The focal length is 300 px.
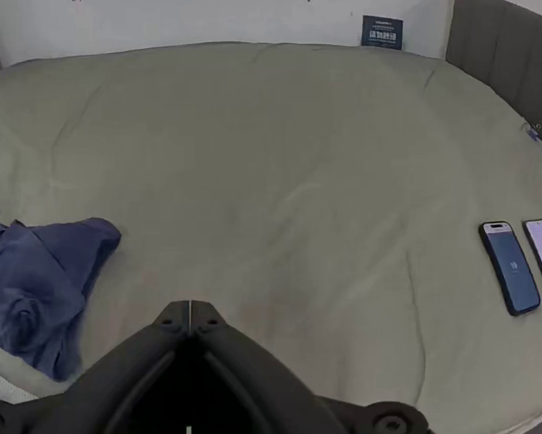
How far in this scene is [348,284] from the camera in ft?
1.11

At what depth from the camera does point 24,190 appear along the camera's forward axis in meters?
0.38

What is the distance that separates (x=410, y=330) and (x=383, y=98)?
54.3cm

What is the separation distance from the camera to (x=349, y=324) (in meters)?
0.30

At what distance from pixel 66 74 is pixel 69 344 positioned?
942 millimetres

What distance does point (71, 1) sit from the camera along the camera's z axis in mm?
818

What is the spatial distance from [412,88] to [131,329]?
2.699ft

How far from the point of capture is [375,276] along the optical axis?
0.35 meters

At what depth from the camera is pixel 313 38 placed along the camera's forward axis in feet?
3.38

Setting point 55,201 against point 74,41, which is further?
point 74,41

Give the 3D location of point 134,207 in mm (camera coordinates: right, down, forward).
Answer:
(-190, -11, 386)

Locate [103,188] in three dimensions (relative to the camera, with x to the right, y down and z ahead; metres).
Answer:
(-0.256, -0.040, 0.404)

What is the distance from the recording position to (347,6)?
0.94 metres

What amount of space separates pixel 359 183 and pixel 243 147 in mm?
200

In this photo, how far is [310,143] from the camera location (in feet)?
1.67

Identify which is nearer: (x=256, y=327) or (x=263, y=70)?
(x=256, y=327)

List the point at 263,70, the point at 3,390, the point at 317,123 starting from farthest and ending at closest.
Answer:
the point at 263,70
the point at 317,123
the point at 3,390

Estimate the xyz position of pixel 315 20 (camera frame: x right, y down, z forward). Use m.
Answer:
(0.214, -0.739, 0.978)

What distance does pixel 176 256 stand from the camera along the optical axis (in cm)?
34.2

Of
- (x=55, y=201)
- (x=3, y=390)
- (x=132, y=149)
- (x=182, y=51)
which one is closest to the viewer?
(x=3, y=390)

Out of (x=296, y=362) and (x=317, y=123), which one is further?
(x=317, y=123)

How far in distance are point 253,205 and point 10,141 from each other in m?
0.58

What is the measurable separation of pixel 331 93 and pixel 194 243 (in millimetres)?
497
